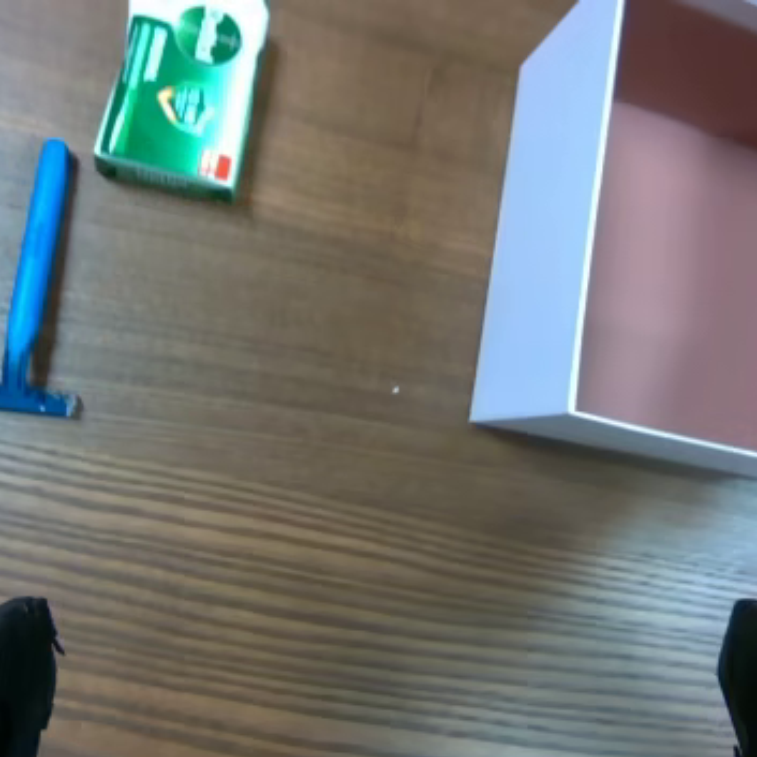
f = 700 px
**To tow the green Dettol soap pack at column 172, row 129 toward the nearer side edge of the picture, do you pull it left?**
yes

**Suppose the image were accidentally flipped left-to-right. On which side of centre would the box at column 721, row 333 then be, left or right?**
left

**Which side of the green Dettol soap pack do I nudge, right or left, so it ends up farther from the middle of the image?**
right

